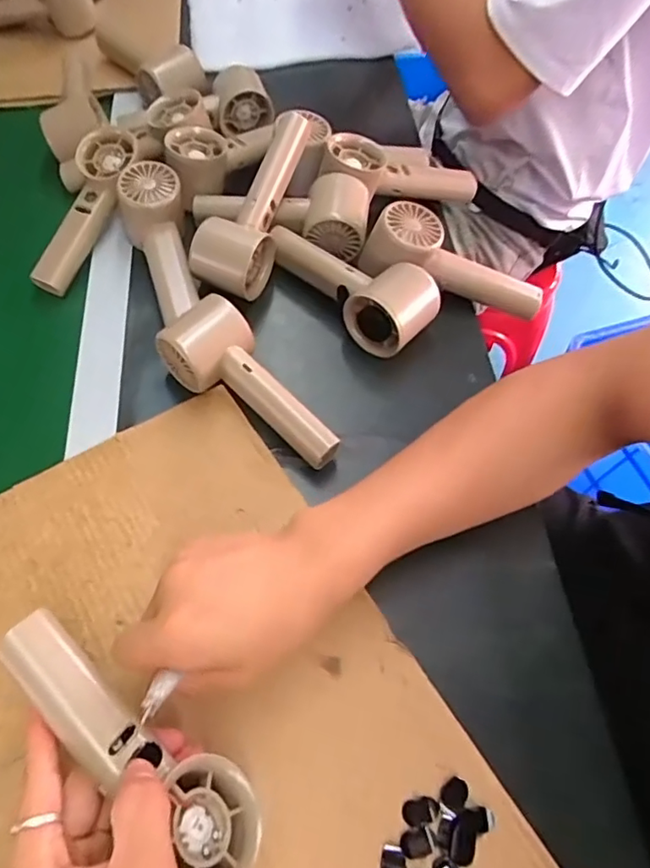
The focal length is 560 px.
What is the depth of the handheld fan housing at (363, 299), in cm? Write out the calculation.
Endpoints: (275, 226), (400, 351)
Real span ≈ 15.3 cm
Span in pixels = √((400 − 275)² + (351 − 226)²) = 177 px
Depth = focal length × real span ÷ span in pixels = 560 × 15.3 ÷ 177 = 48.4 cm
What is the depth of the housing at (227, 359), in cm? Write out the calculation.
Endpoints: (193, 306), (319, 469)
Real span ≈ 15.5 cm
Span in pixels = √((319 − 193)² + (469 − 306)²) = 206 px
Depth = focal length × real span ÷ span in pixels = 560 × 15.5 ÷ 206 = 42.1 cm
